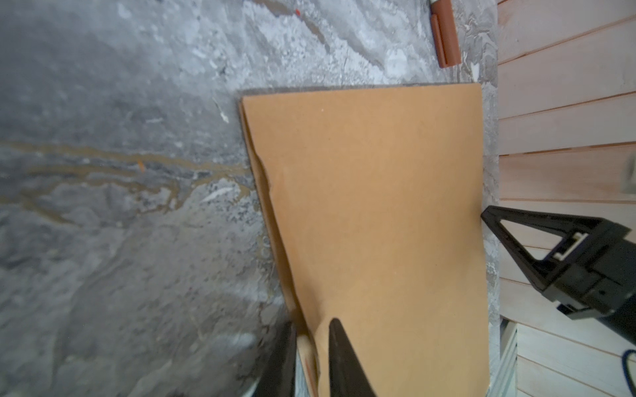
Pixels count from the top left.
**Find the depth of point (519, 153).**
It's 30.9 cm away.

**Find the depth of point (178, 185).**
It's 6.6 cm away.

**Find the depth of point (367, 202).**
It's 11.6 cm away.

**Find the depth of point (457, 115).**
It's 18.0 cm away.

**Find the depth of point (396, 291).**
It's 13.5 cm away.

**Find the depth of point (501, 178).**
It's 33.3 cm away.

